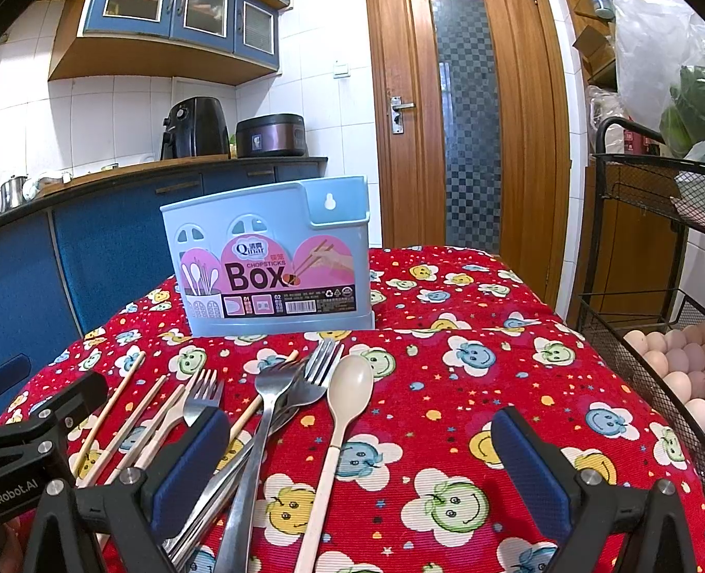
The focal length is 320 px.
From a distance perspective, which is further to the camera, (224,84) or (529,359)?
(224,84)

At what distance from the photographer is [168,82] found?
1058 millimetres

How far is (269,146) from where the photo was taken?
48.20 inches

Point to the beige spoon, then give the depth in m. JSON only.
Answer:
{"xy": [333, 456], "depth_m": 0.139}

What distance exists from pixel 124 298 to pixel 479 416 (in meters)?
0.759

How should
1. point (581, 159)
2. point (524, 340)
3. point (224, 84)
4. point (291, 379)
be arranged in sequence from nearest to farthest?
point (291, 379) < point (524, 340) < point (581, 159) < point (224, 84)

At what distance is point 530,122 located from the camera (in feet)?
3.526

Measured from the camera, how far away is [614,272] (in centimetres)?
73.1

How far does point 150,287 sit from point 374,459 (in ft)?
2.475

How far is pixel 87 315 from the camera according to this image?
0.509 meters

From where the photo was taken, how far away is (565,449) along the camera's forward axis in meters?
0.120

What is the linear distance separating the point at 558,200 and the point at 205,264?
1400mm

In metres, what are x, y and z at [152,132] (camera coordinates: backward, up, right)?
(-1.055, 0.694, -0.860)

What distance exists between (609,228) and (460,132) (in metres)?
0.741

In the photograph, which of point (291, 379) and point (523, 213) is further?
point (523, 213)

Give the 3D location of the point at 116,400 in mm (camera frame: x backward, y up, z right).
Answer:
(-193, -86, -194)

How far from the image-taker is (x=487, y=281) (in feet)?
1.240

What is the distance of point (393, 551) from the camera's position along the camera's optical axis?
0.307 ft
